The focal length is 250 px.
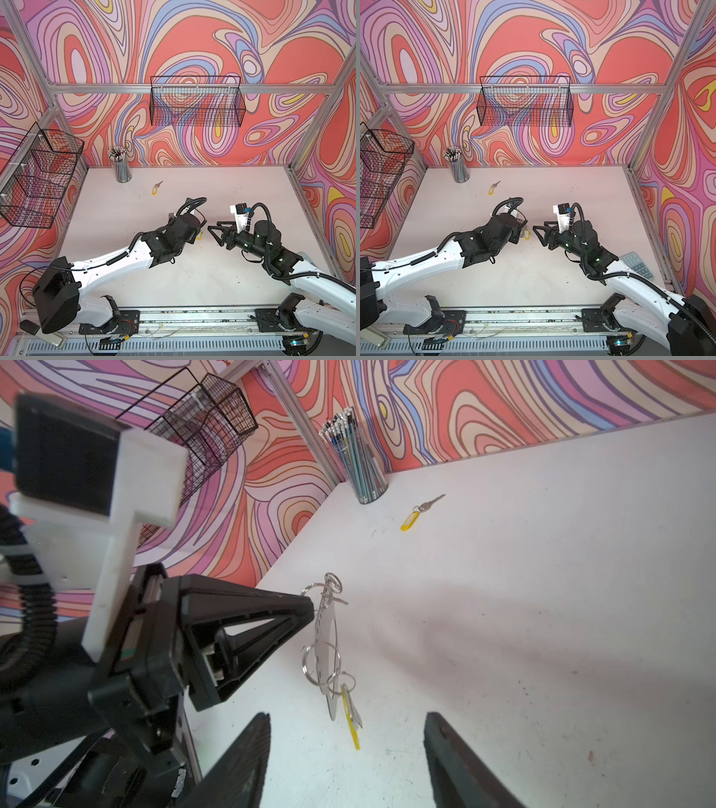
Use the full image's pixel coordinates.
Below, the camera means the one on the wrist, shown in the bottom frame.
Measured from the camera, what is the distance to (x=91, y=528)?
9.3 cm

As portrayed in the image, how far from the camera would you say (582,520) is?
0.994ft

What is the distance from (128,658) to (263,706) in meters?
0.343

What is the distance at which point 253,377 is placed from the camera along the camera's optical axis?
66.5 cm

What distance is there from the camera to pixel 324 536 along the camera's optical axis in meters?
0.659

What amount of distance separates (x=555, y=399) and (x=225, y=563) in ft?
2.504

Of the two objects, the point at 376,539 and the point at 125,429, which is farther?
the point at 376,539

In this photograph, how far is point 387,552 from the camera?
473 millimetres

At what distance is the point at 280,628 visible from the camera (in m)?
0.174

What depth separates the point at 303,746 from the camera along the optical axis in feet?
1.065

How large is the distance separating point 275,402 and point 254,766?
84.7 centimetres

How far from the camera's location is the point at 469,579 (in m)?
0.339

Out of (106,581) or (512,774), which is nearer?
(106,581)

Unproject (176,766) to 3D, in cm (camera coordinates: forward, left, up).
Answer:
(12.6, 8.4, -8.6)

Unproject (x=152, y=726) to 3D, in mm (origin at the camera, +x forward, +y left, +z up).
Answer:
(118, 90, -63)

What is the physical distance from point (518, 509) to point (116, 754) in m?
0.634
